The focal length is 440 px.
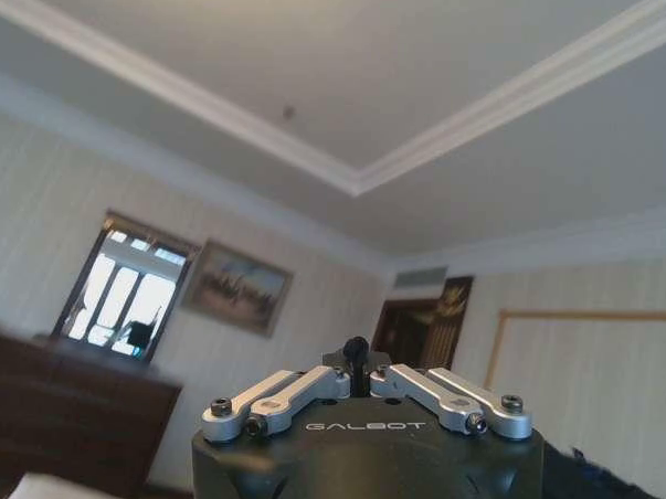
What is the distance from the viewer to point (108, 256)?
10.242 feet

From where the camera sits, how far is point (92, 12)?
7.150 feet

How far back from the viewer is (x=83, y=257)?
3077 mm

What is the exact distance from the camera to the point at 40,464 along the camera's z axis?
247.9cm

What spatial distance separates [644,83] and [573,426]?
1.51 metres

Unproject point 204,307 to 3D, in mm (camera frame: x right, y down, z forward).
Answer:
(-1008, 455, 3394)

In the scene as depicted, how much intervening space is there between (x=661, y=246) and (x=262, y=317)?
2684mm

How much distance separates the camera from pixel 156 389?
278.0 centimetres

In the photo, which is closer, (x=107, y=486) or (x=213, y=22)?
(x=213, y=22)

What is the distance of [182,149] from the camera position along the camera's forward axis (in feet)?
10.42

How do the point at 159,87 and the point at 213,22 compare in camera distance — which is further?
the point at 159,87

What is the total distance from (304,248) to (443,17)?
2.46 meters

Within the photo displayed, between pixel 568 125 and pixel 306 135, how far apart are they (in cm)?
147.0

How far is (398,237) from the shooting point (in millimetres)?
3554

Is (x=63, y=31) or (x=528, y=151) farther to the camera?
(x=63, y=31)

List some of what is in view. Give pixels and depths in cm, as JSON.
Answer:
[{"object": "ceiling", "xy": [338, 78], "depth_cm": 209.9}]

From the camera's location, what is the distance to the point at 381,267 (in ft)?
13.51

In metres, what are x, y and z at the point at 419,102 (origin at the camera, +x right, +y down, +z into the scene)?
(0.408, -0.701, 2.081)
